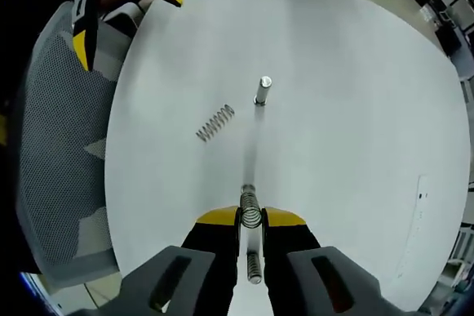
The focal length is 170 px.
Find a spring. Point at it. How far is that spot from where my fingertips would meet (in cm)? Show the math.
Where the fingertips would meet: at (252, 212), depth ≈ 12.5 cm
Spring: at (225, 113), depth ≈ 21.3 cm
Ahead = object depth − fingertip depth = 21.3 − 12.5 = 8.8 cm
Right of the fingertips ≈ -3.1 cm
Down from the fingertips ≈ -8.6 cm
Straight-line distance = √(ahead² + right² + down²) = √(8.8² + (-3.1)² + (-8.6)²) = 12.7 cm
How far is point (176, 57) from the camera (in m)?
0.225
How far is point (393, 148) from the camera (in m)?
0.213
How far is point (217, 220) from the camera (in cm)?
8.7
